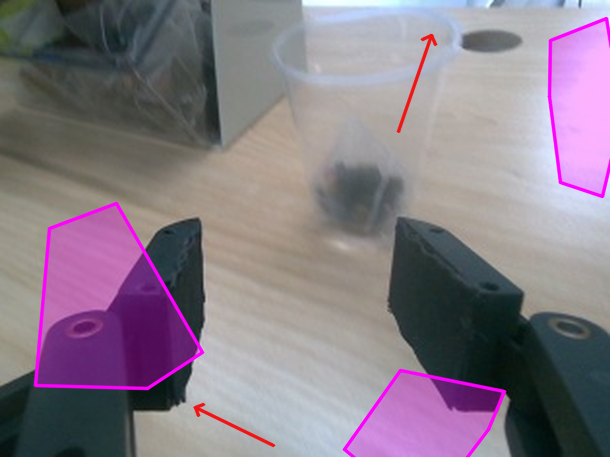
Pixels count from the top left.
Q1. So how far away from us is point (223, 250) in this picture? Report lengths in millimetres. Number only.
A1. 218

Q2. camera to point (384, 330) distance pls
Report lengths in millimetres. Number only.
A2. 178

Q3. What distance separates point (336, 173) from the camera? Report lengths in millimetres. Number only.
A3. 181

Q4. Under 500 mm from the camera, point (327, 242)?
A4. Yep

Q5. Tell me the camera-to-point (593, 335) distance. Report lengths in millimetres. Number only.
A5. 68

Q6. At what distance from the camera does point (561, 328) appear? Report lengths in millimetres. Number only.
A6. 70

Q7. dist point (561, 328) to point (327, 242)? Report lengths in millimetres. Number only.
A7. 148

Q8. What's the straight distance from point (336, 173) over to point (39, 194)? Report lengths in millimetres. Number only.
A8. 215

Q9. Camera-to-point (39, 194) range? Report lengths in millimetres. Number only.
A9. 272

